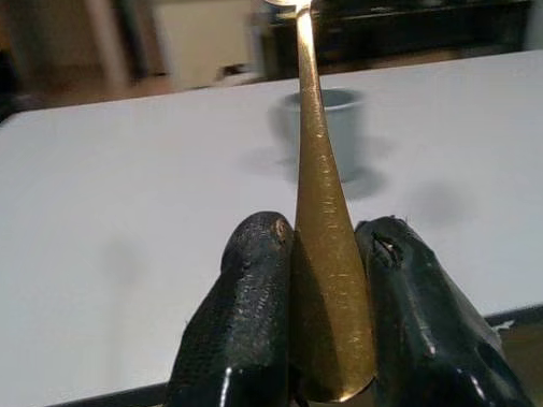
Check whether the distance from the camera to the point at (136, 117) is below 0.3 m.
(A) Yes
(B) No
(B) No
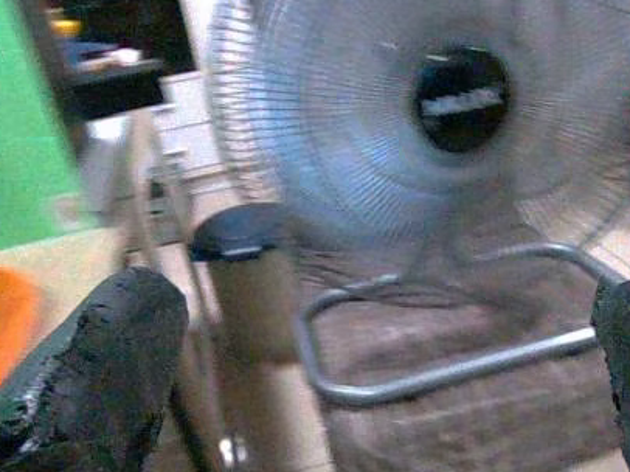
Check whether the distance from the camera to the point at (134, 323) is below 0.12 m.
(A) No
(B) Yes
(B) Yes
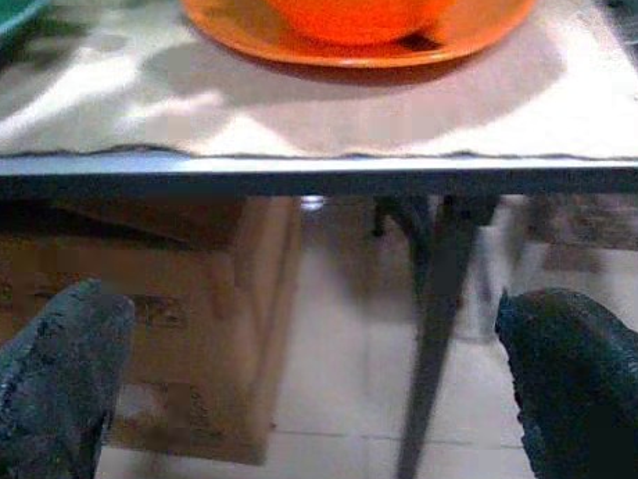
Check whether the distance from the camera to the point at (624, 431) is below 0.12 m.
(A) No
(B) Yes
(B) Yes
